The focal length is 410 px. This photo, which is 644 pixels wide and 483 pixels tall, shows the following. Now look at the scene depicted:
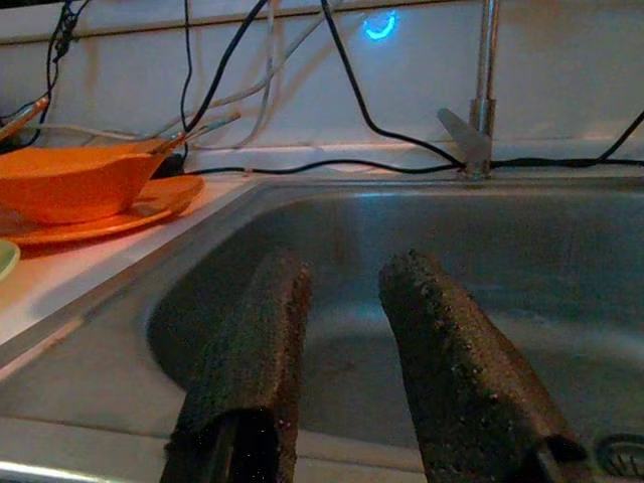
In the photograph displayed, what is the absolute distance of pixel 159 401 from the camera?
14.3 centimetres

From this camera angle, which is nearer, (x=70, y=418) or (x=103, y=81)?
(x=70, y=418)

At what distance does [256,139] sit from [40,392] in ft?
1.445

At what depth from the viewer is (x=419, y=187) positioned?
0.438 m

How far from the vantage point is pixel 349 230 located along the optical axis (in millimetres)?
446

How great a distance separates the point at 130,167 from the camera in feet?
1.144

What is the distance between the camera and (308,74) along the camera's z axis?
1.650 feet

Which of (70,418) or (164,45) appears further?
(164,45)

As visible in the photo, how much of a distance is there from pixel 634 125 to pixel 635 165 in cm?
4.9

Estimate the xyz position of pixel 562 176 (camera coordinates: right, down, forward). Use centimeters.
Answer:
(27.1, -6.7, 44.5)

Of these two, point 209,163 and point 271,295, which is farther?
point 209,163

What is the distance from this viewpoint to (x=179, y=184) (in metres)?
0.445

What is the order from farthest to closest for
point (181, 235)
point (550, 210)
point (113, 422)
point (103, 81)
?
point (103, 81) > point (550, 210) > point (181, 235) > point (113, 422)

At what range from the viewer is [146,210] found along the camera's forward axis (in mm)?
390

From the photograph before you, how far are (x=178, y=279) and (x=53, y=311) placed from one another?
0.071 m

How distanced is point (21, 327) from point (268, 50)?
0.409 meters

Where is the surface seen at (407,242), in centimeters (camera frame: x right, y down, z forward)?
(9.6, 0.6, 44.5)

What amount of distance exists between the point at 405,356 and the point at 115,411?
11.0 cm

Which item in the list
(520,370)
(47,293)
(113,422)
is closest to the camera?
(520,370)

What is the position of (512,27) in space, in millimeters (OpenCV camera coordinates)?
(212, -230, 440)

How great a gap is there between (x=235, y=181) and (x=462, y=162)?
0.279m

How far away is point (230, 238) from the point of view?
0.345 m

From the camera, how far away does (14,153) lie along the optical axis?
42.5 centimetres
